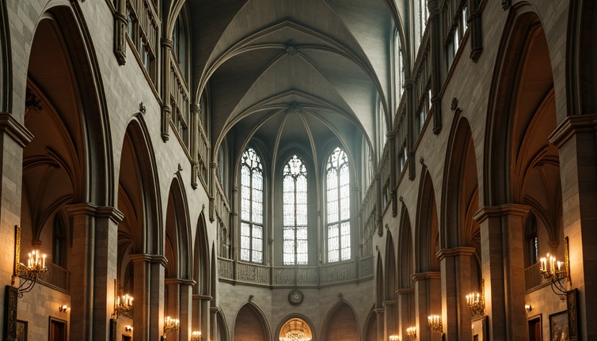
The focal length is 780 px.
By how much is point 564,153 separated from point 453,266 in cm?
847

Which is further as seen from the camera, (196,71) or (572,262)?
(196,71)

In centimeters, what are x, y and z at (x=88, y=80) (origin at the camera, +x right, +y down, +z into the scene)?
(-395, -169, 1479)

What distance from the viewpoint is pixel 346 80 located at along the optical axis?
35.6 m

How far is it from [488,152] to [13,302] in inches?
373

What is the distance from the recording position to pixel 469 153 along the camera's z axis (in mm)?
19137

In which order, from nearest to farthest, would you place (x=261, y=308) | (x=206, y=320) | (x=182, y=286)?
(x=182, y=286)
(x=206, y=320)
(x=261, y=308)

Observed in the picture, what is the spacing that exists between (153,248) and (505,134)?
10240 millimetres

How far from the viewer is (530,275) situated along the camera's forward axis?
23494 millimetres

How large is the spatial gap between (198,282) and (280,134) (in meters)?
13.0

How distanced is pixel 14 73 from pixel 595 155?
7824 mm

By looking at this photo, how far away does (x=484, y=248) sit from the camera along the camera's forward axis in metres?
16.0

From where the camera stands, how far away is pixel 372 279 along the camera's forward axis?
38.7 meters

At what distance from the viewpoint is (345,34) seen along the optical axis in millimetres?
30179

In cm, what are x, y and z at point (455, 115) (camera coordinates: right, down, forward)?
(361, -125, 1823)

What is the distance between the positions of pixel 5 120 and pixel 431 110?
13.5 metres

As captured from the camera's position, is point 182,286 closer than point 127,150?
No

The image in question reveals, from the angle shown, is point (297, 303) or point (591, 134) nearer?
point (591, 134)

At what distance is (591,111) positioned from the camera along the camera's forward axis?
10648mm

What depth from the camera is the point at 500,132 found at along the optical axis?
15.3 metres

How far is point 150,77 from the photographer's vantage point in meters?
21.2

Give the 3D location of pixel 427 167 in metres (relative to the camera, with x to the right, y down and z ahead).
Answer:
(3.61, -0.08, 22.16)

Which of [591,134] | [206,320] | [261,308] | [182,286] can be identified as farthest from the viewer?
[261,308]
